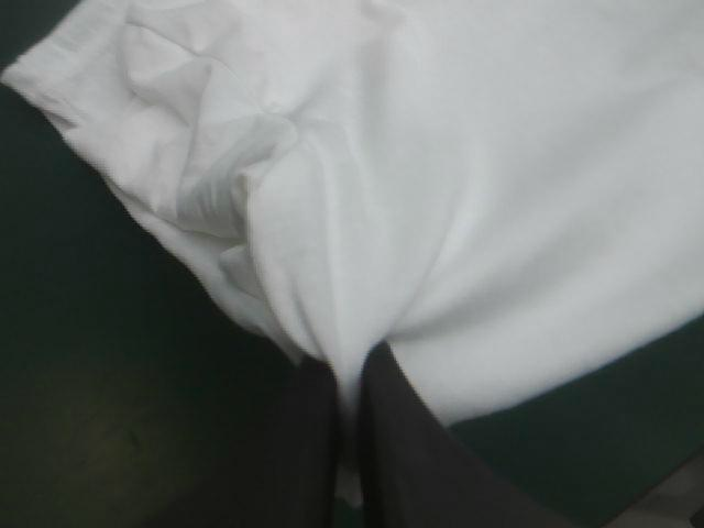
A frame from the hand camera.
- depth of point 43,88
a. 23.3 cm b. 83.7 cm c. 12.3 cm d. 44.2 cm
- a
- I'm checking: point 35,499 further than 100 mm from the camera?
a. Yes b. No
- a
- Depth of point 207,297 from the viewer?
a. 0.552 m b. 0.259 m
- b
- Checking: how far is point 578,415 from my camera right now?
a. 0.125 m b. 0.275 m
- b
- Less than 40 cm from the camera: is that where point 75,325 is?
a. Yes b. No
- a
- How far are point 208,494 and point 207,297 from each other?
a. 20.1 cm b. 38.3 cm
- a
